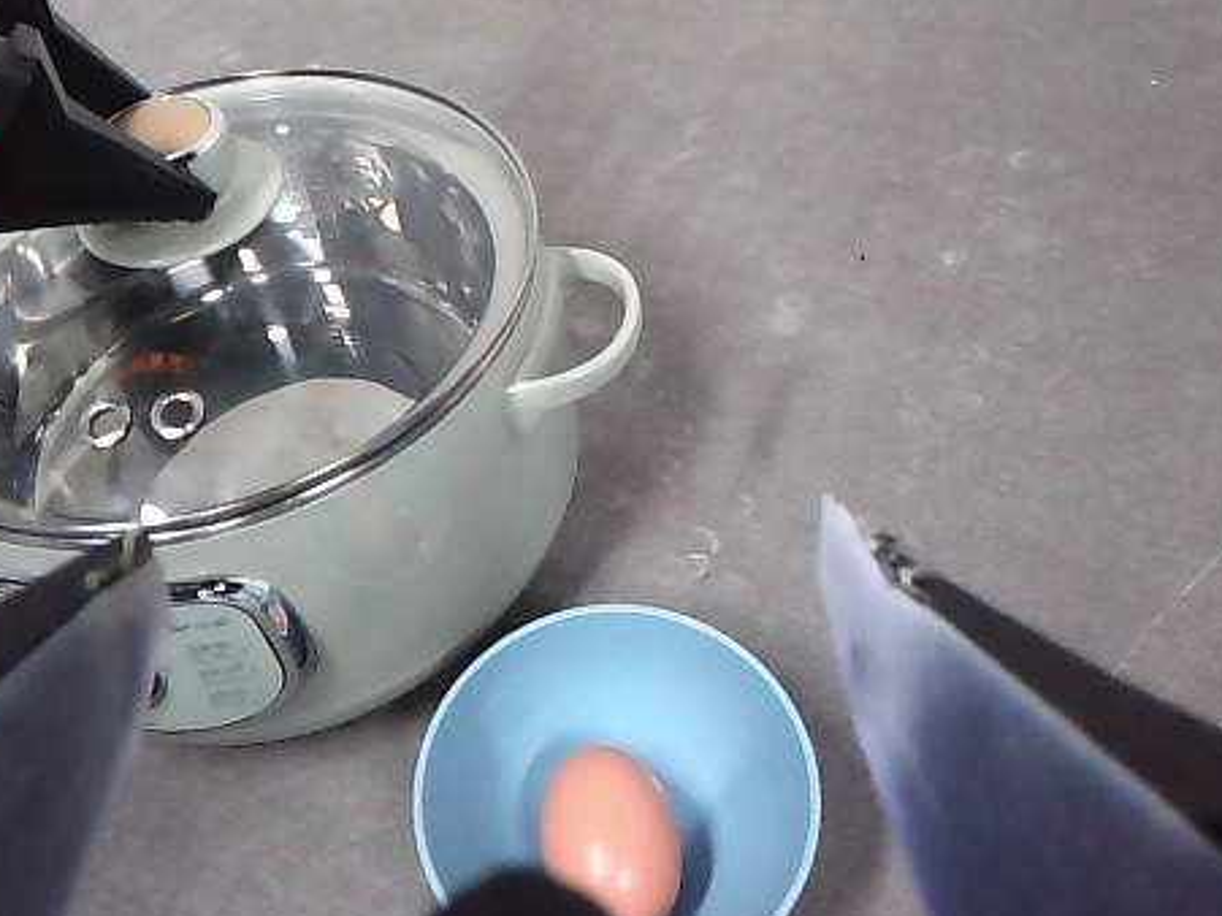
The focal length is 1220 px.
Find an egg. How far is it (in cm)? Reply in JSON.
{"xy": [608, 827], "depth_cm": 36.9}
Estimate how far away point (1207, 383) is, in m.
0.503
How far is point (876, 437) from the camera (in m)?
0.507
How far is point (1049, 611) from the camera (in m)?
0.441
